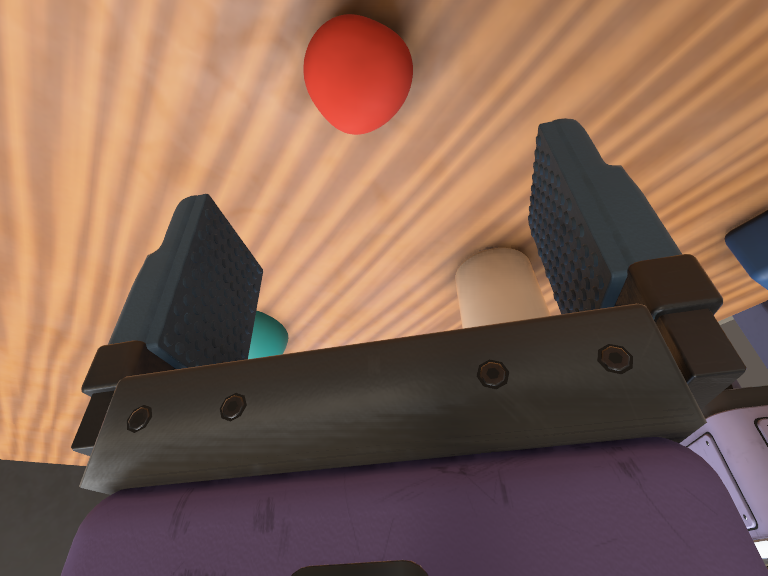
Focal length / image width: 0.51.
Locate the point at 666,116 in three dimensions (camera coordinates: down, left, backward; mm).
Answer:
(-102, -168, -241)

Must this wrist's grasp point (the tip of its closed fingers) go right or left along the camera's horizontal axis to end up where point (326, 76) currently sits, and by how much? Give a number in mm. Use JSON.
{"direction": "left", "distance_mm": 23}

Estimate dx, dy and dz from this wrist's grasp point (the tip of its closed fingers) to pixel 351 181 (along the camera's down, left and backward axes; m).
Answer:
(-0.045, 0.020, -0.140)

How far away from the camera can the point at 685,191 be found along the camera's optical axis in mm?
289

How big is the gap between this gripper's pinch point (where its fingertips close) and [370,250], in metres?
0.195

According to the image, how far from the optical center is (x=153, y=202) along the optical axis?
0.275 meters

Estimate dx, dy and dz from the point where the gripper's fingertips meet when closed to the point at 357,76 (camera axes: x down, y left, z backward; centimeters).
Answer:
(-6.4, 0.9, -4.2)

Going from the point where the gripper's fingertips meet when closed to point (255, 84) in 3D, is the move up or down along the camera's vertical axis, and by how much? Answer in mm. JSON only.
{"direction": "up", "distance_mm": 83}

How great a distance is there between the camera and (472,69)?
0.701 feet

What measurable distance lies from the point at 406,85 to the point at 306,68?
0.046 metres

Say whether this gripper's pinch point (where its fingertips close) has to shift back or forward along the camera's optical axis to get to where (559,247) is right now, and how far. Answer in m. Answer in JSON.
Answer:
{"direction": "back", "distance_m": 0.023}

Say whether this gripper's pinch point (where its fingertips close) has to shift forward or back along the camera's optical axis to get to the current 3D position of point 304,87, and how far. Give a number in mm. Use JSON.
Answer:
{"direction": "forward", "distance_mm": 88}

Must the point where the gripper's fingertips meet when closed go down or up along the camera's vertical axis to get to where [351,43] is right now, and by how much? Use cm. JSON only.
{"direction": "up", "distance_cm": 7.7}

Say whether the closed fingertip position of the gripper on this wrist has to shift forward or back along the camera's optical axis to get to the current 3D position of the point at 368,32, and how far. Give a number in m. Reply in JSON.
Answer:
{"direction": "forward", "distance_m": 0.040}

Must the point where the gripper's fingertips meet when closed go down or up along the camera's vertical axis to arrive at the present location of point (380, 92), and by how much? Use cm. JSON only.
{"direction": "up", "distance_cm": 5.8}

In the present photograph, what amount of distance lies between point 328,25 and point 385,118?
44 millimetres

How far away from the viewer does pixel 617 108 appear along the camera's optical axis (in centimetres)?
23.5

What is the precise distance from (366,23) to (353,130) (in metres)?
0.043

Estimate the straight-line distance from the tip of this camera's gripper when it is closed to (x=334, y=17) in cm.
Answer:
10.7

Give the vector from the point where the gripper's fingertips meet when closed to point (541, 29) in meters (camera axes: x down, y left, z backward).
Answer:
(-0.102, -0.080, -0.071)
